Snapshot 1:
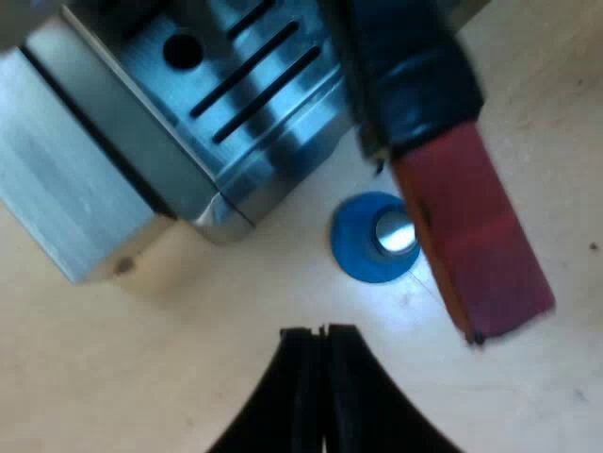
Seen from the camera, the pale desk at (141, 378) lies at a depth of 12.6 in.
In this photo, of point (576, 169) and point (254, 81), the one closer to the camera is point (254, 81).
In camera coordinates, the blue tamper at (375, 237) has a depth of 10.1 in.
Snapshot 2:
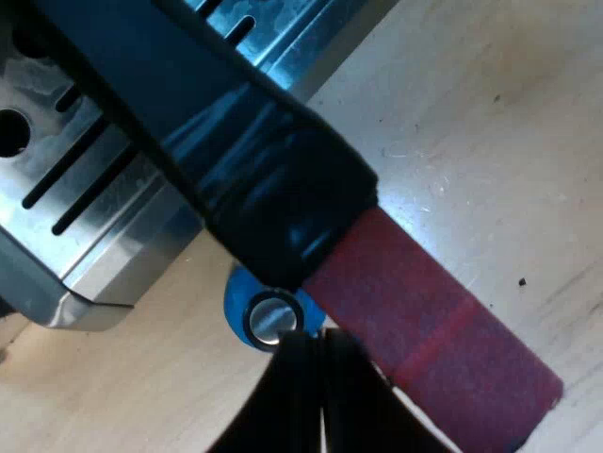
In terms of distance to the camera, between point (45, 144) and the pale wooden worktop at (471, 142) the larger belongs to the pale wooden worktop at (471, 142).
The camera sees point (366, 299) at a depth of 3.8 in.
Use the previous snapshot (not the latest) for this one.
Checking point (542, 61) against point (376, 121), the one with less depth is point (376, 121).
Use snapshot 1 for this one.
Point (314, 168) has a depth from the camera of 12.1 in.
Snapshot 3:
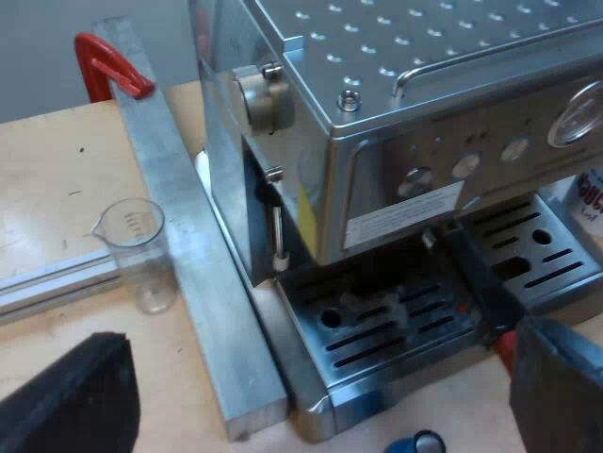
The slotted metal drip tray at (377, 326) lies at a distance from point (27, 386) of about 16.1 in.
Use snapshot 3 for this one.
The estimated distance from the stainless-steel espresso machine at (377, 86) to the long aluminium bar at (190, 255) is 12.8 in.
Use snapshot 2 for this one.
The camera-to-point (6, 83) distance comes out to 8.7 in.
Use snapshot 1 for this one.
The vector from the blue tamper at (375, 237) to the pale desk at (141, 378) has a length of 6.3 in.
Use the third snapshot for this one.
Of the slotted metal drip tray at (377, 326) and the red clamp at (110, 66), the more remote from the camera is the red clamp.
